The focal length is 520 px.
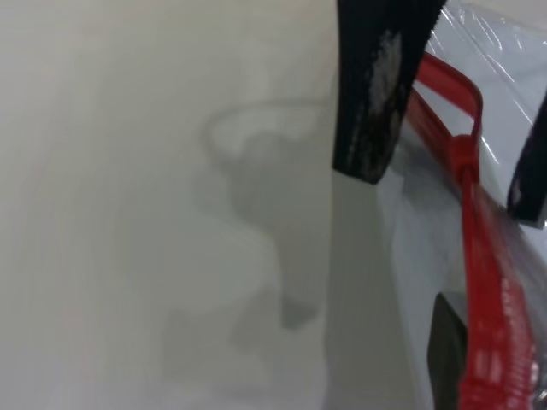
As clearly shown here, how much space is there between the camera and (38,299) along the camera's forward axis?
0.24 m

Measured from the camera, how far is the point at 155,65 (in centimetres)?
31.4

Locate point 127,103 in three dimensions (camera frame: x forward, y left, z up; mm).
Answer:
(299, 86, 61)

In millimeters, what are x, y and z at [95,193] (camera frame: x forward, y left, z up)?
(267, 93, 9)

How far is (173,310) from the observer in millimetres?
233

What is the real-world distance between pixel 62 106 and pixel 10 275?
10.4 cm

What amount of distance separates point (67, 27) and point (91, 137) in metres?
0.09

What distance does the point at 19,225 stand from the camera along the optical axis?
0.848ft

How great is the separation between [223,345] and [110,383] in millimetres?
48

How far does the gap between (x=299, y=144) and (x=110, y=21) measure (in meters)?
0.15

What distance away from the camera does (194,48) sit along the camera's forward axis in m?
0.32

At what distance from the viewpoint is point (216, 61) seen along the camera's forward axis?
0.32 m

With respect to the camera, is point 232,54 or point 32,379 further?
point 232,54

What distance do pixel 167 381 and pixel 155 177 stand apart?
4.16 inches

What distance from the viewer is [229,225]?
25.7 centimetres

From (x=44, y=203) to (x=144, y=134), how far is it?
0.204 feet

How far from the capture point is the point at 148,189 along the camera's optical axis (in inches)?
10.58

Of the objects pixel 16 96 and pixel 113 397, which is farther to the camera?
pixel 16 96

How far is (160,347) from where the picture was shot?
0.22 metres

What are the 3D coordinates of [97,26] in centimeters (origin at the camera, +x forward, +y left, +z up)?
(33.2, 11.5, 11.7)

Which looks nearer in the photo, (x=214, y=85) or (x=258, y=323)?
(x=258, y=323)
